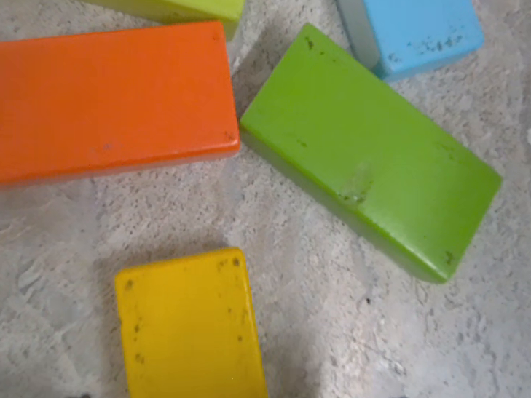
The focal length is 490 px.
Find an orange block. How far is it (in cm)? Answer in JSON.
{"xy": [91, 105], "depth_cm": 10.2}
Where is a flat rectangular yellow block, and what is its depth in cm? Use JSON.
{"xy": [197, 338], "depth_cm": 9.9}
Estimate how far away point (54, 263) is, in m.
0.108
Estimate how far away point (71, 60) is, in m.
0.102
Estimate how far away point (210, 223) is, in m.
0.114
